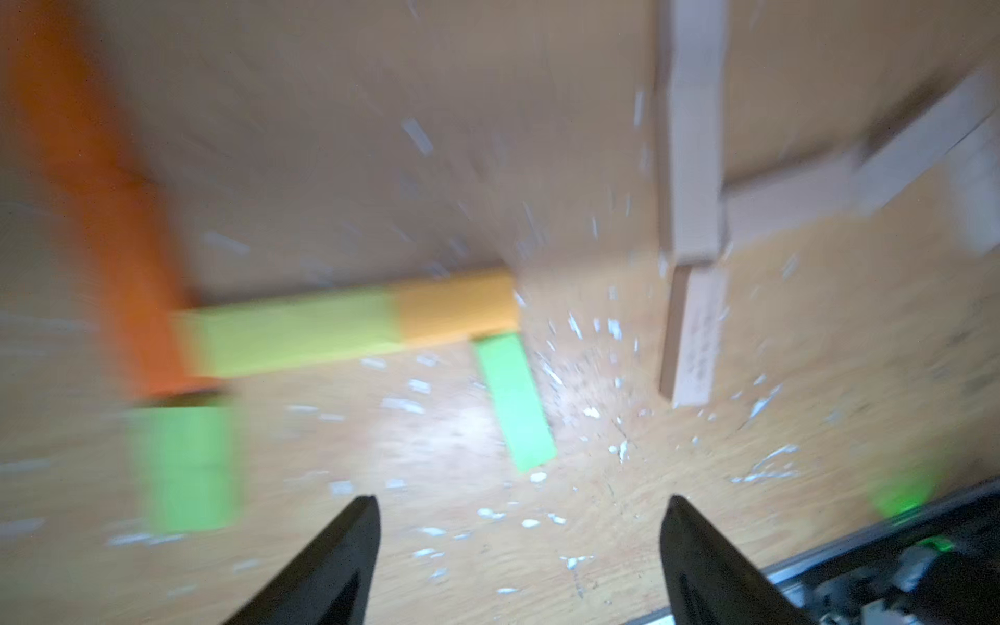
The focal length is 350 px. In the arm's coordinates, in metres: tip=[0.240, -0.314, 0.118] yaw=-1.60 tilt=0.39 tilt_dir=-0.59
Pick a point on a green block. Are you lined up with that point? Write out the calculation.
Green block: pixel (514, 400)
Spot straight below the gripper: (472, 382)
Offset right in the picture ≈ 0.022 m
Offset up in the picture ≈ -0.008 m
Picture right, in the arm's axes = (cos(yaw), sin(yaw)) = (cos(-1.60), sin(-1.60)) = (-0.029, -1.000)
Picture up, in the arm's axes = (-sin(yaw), cos(yaw)) = (1.000, -0.029)
Move = offset right · picture right + offset up · picture up = 0.022 · (-0.029, -1.000) + (-0.008) · (1.000, -0.029) = (-0.009, -0.022) m
New position = tip + move = (0.240, -0.314) + (-0.009, -0.022) = (0.231, -0.336) m
Distance to move = √((-0.009)² + (-0.022)²) = 0.024 m
Lined up (within 0.02 m)? 0.024 ≥ 0.02, so no
